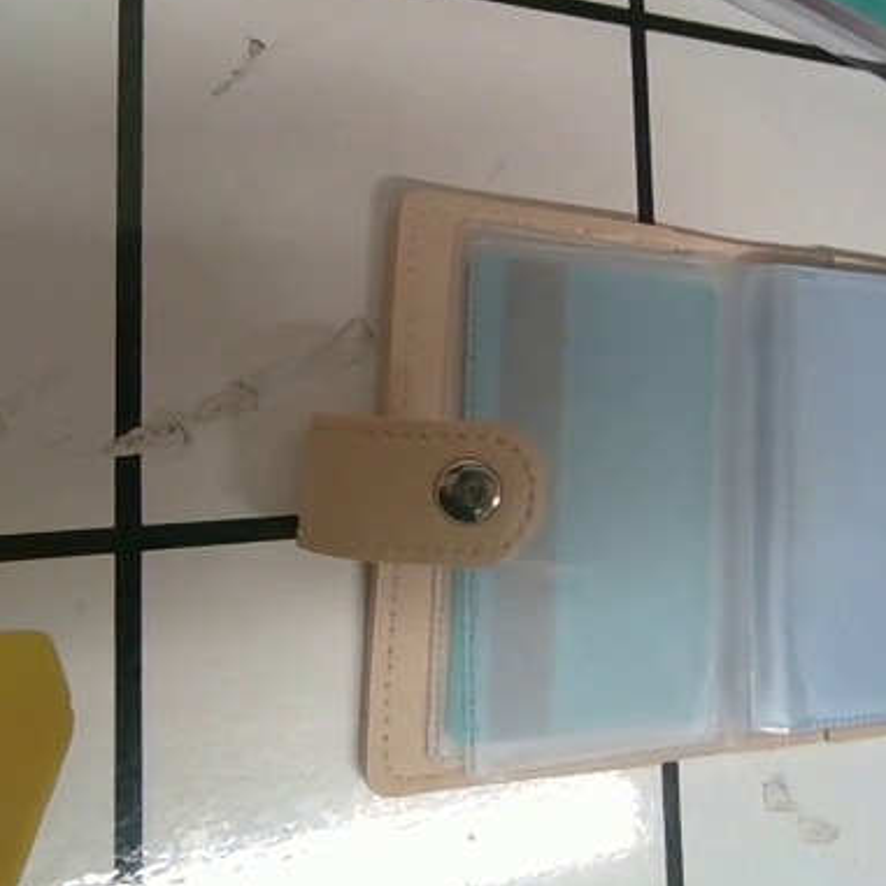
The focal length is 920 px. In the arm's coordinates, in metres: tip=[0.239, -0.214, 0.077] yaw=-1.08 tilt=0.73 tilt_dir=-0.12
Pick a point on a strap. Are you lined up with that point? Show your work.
Strap: pixel (426, 489)
Spot straight below the gripper: (320, 590)
Error right in the picture ≈ 0.009 m
Error up in the picture ≈ 0.018 m
Picture right, in the arm's axes = (cos(yaw), sin(yaw)) = (cos(-1.08), sin(-1.08)) = (0.471, -0.882)
Picture up, in the arm's axes = (-sin(yaw), cos(yaw)) = (0.882, 0.471)
Move = error right × picture right + error up × picture up = 0.009 × (0.471, -0.882) + 0.018 × (0.882, 0.471) = (0.020, 0.001) m
Target = tip + move = (0.239, -0.214) + (0.020, 0.001) = (0.259, -0.213) m
Length of the move = √(0.020² + 0.001²) = 0.02002 m
Lined up (within 0.02 m)? 0.02002 ≥ 0.02, so no
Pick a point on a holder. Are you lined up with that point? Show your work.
Holder: pixel (687, 501)
Spot straight below the gripper: (320, 590)
Error right in the picture ≈ 0.070 m
Error up in the picture ≈ 0.014 m
Picture right, in the arm's axes = (cos(yaw), sin(yaw)) = (cos(-1.08), sin(-1.08)) = (0.471, -0.882)
Picture up, in the arm's axes = (-sin(yaw), cos(yaw)) = (0.882, 0.471)
Move = error right × picture right + error up × picture up = 0.070 × (0.471, -0.882) + 0.014 × (0.882, 0.471) = (0.045, -0.055) m
Target = tip + move = (0.239, -0.214) + (0.045, -0.055) = (0.284, -0.269) m
Length of the move = √(0.045² + (-0.055)²) = 0.071 m
Lined up (within 0.02 m)? 0.071 ≥ 0.02, so no
